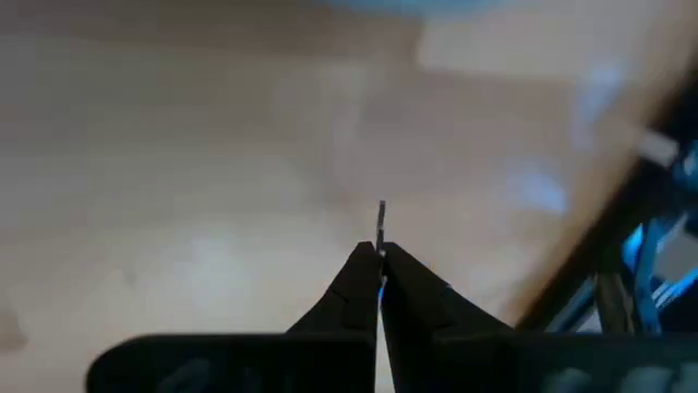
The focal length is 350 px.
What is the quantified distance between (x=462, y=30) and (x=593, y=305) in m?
0.248

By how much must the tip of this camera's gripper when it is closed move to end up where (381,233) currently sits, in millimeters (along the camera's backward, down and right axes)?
(-42, -3, 4)

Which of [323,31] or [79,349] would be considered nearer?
[323,31]

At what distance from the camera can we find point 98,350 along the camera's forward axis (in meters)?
0.126

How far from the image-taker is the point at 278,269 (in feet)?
0.455

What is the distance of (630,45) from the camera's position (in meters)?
0.145

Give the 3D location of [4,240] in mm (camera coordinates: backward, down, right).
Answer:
(-90, 11, -89)

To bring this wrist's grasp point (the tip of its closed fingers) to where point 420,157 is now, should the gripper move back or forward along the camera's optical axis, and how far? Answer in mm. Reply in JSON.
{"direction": "forward", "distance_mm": 25}

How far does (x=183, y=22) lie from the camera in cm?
7.7

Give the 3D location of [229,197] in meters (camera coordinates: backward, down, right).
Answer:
(-0.110, 0.000, -0.037)

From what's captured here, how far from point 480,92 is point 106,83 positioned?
114mm

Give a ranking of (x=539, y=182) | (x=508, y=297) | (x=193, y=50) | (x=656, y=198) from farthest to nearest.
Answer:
(x=508, y=297) → (x=656, y=198) → (x=539, y=182) → (x=193, y=50)

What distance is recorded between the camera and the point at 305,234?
0.133m

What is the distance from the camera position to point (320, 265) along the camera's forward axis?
0.148m

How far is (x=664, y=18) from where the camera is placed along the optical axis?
14.4 centimetres

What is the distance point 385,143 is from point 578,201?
0.516ft

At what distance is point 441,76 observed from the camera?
0.377ft

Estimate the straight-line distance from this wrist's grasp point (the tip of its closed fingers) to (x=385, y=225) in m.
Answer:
0.041

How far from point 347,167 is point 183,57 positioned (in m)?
0.060

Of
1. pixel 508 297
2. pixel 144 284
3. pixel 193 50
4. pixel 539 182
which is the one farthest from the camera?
pixel 508 297

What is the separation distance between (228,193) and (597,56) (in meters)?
0.152

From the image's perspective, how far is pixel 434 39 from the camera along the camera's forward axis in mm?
106

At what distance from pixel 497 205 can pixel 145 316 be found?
162 millimetres

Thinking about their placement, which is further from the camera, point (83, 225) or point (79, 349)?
point (79, 349)

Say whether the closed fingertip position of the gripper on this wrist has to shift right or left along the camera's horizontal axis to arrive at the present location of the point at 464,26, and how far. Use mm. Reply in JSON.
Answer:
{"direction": "right", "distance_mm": 25}

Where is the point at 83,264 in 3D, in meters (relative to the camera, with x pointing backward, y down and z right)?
(-0.103, 0.020, -0.078)
